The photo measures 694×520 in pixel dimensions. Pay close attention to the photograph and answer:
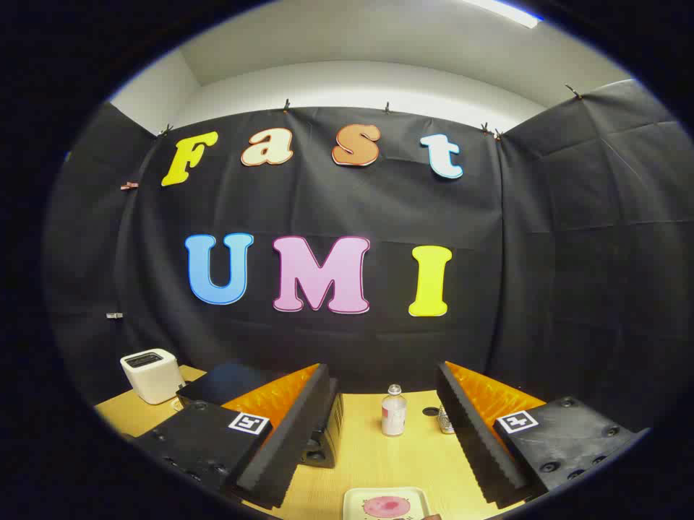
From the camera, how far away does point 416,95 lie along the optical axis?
0.93 metres

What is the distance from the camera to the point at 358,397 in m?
0.68

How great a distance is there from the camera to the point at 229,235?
869 millimetres

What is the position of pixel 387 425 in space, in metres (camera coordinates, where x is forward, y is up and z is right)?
(0.430, -0.453, 0.078)

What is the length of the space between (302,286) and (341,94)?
1076 millimetres

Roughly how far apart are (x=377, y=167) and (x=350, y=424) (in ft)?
3.37

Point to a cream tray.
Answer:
(354, 498)

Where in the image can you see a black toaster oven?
[220, 383]

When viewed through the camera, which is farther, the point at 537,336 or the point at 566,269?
the point at 537,336

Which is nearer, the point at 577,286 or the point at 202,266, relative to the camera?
the point at 577,286

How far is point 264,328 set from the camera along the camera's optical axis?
33.61 inches

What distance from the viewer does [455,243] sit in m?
0.87

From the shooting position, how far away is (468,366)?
0.84 m

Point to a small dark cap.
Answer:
[431,412]

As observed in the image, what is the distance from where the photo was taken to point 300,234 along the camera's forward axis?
87.2 centimetres

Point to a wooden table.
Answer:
(376, 463)

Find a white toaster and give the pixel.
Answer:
[150, 375]

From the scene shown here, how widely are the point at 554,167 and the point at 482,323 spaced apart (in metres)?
0.82

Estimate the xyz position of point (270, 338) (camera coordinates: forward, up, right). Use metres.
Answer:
(0.852, -0.345, -0.312)

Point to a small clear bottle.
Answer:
(393,410)

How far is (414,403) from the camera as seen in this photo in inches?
24.03

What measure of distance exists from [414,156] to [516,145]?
1.709ft
